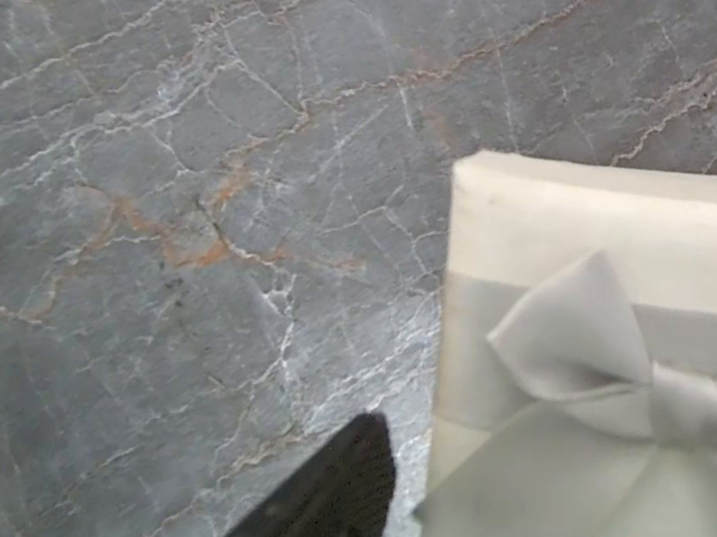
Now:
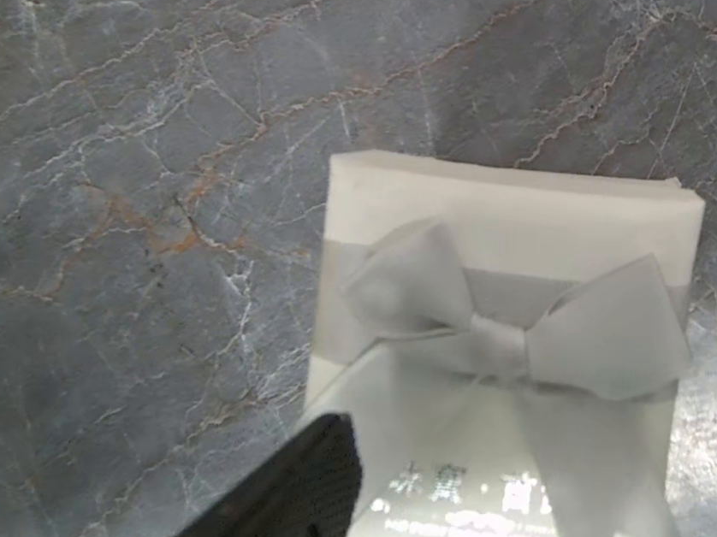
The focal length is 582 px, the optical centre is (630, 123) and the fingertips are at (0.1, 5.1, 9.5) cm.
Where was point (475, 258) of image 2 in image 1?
[647, 293]
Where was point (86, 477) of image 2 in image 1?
[93, 528]
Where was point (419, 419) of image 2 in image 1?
[582, 494]
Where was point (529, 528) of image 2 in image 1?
out of view
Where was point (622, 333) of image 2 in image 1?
out of view
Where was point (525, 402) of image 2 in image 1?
[713, 469]
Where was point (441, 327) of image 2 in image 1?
[614, 382]
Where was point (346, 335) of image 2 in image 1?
[486, 393]
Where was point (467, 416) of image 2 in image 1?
[641, 489]
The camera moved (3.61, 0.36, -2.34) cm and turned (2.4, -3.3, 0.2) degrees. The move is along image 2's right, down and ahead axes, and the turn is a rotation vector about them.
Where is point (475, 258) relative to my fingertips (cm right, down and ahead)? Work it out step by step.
In image 1: (647, 293)
Lens distortion: small
Corrected for the turn = (647, 293) rotated by (-2.4, 3.3, -0.2) degrees = (682, 320)
Disparity in x = 682 − 475 = 207 px
Pixels from centre = 682 − 630 = 52 px
Depth = (focal length × move right − pixels from centre × move ahead) ÷ disparity = (582 × 3.61 − 52 × (-2.34)) ÷ 207 = (2101.02 − (-121.68)) ÷ 207 = 2222.7 ÷ 207 = 10.7 cm
Right of the camera ≈ -2.9 cm
Down from the camera ≈ 2.3 cm
Offset = (right, down, depth) − fingertips = (-2.9, 2.3, 10.7) − (0.1, 5.1, 9.5) = (-3.0, -2.8, 1.2) cm
Is that point where the fingertips would close? no
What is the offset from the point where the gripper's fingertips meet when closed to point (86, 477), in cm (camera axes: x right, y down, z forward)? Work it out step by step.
In image 1: (93, 528)
Lens distortion: small
Corrected for the turn = (93, 528) rotated by (-2.4, 3.3, -0.2) degrees = (139, 545)
Disparity in y = 545 − 477 = 68 px
Pixels from centre = 545 − 123 = 422 px
Depth = (focal length × move down − pixels from centre × move ahead) ÷ disparity = (582 × 0.36 − 422 × (-2.34)) ÷ 68 = (209.52 − (-987.48)) ÷ 68 = 1197 ÷ 68 = 17.6 cm
Right of the camera ≈ -16.5 cm
Down from the camera ≈ 10.0 cm
Offset = (right, down, depth) − fingertips = (-16.5, 10.0, 17.6) − (0.1, 5.1, 9.5) = (-16.6, 4.9, 8.1) cm
Is that point where the fingertips would close? no
